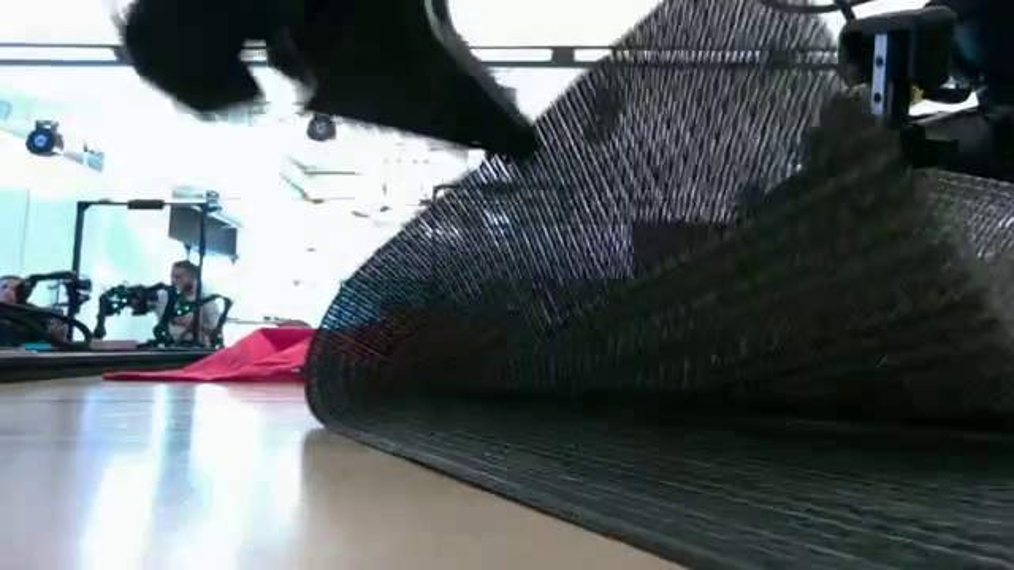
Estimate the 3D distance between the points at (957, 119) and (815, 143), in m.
0.085
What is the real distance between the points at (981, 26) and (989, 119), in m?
0.062
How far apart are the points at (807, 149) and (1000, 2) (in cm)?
12.5
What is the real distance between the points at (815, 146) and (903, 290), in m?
0.124
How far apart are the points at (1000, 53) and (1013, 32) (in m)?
0.011
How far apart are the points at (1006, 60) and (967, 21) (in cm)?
3.4
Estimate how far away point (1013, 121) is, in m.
0.294
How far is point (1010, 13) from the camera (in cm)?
30.5
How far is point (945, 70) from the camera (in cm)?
26.9
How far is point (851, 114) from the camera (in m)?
0.358
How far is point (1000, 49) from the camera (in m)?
0.310
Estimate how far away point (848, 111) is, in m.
0.359
